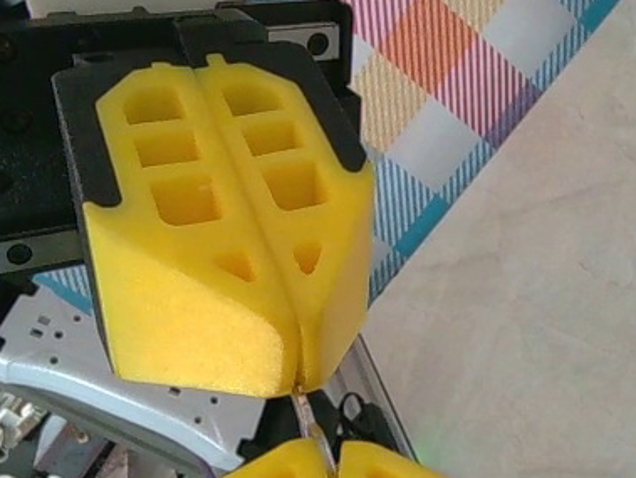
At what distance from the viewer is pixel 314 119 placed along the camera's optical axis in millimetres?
124

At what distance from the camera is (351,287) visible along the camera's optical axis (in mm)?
108

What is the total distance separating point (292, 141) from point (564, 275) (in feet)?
1.528

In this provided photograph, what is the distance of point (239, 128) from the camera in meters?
0.118

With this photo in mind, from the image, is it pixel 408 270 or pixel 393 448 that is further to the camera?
pixel 408 270

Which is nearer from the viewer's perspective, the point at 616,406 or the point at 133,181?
the point at 133,181

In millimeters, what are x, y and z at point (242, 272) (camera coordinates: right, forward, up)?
(-12, 102, -5)

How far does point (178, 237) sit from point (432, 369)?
21.43 inches

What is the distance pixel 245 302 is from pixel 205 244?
12mm

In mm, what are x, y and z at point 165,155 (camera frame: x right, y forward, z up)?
(-26, 114, 15)

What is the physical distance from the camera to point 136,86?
121 mm

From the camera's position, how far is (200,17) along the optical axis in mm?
143

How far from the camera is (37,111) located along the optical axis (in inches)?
5.56

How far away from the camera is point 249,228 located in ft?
0.340

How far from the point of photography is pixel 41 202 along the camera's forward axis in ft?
0.504

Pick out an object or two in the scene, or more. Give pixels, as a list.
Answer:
- key [312,423]

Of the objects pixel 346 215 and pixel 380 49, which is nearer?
pixel 346 215
